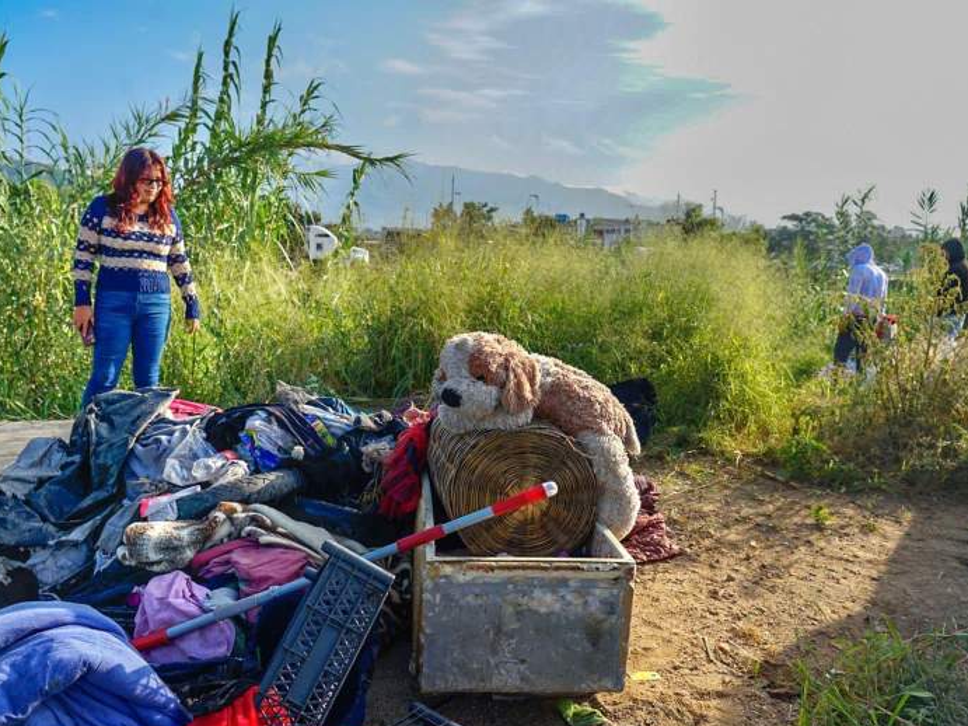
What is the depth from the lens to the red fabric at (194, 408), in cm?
419.5
